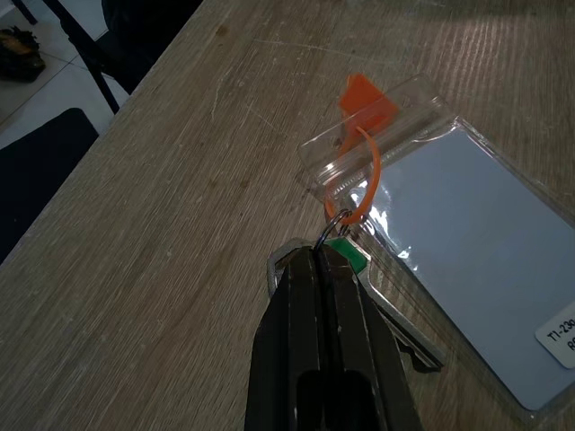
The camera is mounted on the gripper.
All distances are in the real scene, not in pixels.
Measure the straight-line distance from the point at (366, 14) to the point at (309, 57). About 5.7 cm
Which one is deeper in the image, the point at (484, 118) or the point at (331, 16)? The point at (331, 16)
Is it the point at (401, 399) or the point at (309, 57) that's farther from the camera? The point at (309, 57)
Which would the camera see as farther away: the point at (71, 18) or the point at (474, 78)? The point at (71, 18)
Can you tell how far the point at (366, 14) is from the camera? About 26.2 cm
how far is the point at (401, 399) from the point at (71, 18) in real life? About 74.8 cm
